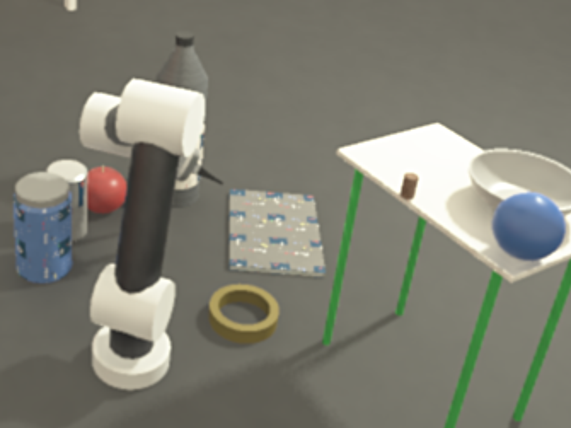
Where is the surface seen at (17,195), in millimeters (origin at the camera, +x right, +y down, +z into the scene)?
(-385, -25, 1128)

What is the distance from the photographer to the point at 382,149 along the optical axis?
104.2cm

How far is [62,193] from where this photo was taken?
1140 millimetres

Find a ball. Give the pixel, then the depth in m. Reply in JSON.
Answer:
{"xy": [529, 225], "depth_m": 0.834}

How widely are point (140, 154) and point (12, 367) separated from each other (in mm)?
351

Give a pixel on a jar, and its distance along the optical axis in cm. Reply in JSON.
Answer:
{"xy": [43, 227], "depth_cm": 114.2}

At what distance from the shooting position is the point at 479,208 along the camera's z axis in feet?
3.126

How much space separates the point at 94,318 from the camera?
102.2 centimetres

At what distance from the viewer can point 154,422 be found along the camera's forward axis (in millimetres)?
1026

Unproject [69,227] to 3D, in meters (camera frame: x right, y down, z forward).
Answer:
(-0.323, 0.022, 1.181)

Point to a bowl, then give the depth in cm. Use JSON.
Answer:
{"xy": [525, 178], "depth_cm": 100.2}

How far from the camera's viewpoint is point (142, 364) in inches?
41.50

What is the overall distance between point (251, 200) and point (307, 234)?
0.427ft

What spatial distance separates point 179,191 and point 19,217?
0.330 meters

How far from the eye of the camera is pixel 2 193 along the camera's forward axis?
138.2 centimetres

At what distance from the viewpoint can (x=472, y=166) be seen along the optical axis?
3.197 feet
